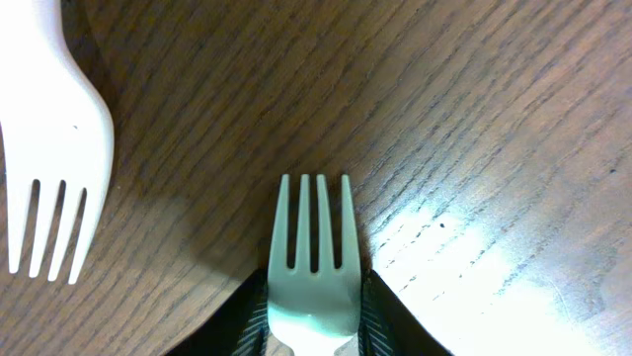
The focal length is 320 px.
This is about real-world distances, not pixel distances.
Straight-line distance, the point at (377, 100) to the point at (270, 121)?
3 cm

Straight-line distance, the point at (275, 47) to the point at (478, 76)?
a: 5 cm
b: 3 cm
a

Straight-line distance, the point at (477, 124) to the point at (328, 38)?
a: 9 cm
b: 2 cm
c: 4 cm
c

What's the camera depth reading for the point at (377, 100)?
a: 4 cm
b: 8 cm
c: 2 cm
b

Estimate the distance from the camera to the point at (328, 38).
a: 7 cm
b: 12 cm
a

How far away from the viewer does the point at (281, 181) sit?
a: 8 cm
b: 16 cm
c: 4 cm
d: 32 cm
a

